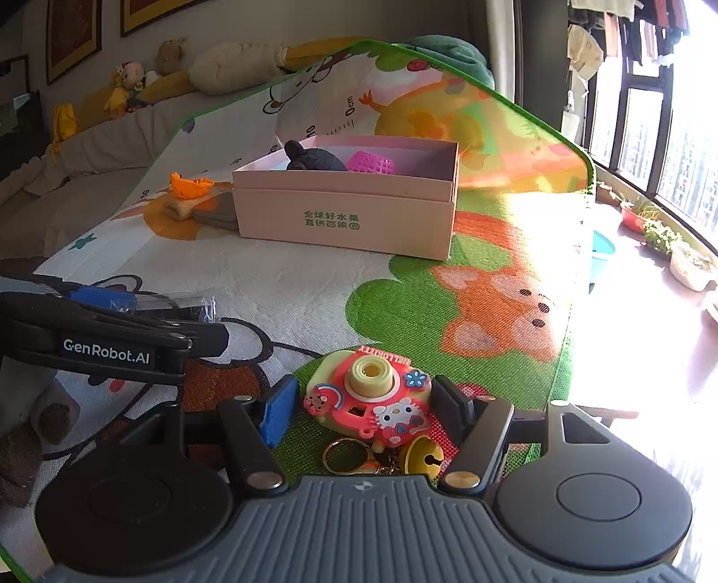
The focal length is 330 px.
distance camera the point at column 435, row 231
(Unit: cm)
approximately 25.6 centimeters

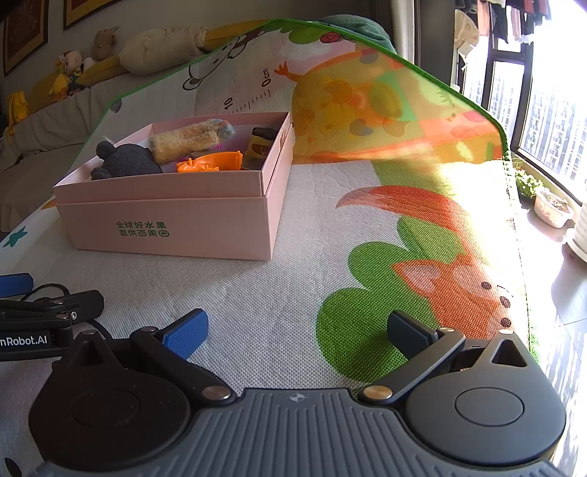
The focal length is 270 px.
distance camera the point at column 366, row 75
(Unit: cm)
approximately 38.8 centimeters

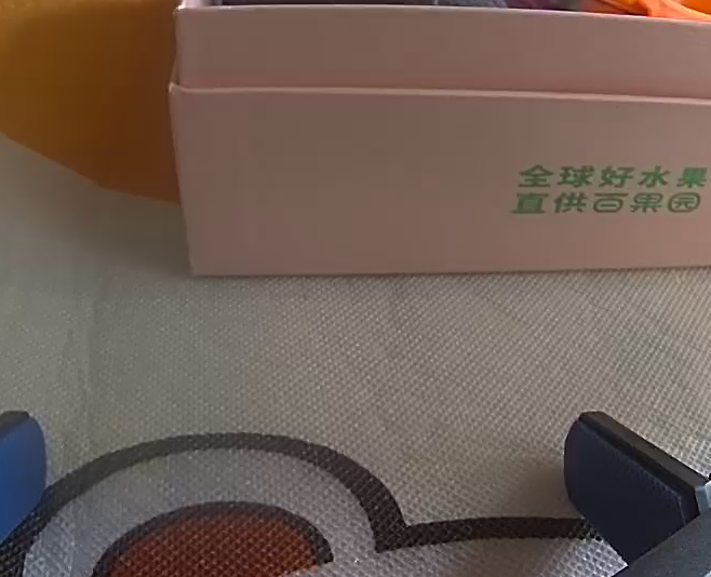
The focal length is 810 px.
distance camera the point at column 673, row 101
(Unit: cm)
approximately 15.9 centimeters

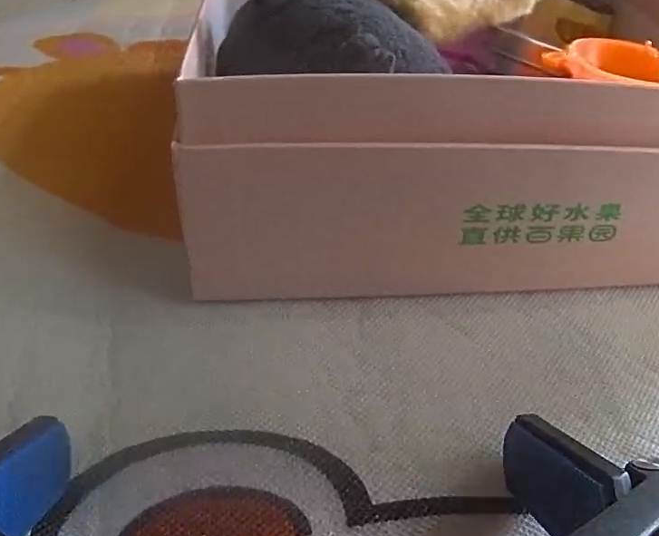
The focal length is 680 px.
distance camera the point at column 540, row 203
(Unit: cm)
approximately 17.9 centimeters

